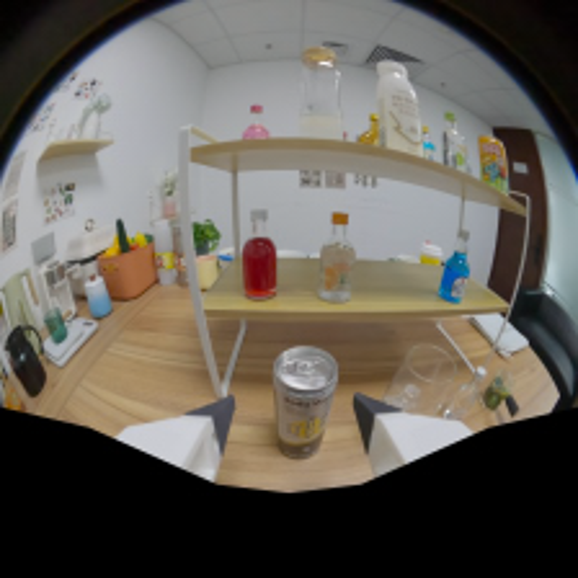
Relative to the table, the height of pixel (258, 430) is 0.0 cm.
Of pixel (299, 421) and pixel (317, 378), pixel (299, 421) is lower.
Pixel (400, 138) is 34.8 cm above the table.
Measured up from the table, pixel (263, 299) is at 16.0 cm.
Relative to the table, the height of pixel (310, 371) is 14.5 cm.
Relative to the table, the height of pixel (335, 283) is 18.3 cm.
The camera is 27.6 cm above the table.
